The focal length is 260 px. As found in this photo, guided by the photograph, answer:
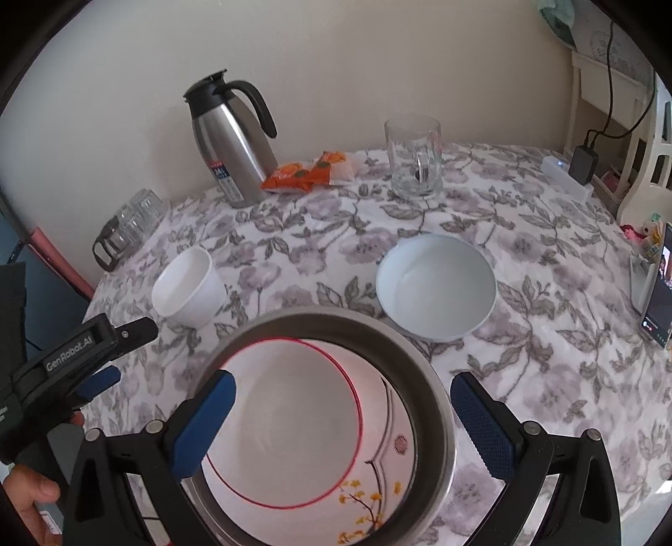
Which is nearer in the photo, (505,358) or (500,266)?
(505,358)

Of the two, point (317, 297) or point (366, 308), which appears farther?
point (317, 297)

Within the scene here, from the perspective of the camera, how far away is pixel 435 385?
0.549 feet

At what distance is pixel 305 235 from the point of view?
0.366 m

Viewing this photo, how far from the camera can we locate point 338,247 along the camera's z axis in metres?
0.342

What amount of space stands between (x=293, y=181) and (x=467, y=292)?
1.113ft

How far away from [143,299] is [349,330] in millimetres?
437

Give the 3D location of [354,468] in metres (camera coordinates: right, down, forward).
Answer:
(0.011, 0.135, 0.169)

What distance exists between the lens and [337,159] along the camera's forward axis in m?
0.403

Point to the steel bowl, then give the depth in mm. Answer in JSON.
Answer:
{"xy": [437, 403], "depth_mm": 161}

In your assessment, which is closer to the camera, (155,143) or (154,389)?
(154,389)

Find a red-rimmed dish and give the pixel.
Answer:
(294, 428)

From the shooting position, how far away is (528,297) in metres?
0.237

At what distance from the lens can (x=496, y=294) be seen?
19.7 centimetres

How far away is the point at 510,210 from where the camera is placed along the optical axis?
1.010ft

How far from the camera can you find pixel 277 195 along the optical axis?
46.0 cm

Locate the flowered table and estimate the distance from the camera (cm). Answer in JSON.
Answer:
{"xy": [546, 294], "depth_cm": 23.2}

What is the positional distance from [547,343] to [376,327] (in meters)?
0.189

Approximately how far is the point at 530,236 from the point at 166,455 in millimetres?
405

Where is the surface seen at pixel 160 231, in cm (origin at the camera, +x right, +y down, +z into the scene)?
(-46.9, -16.8, 53.9)
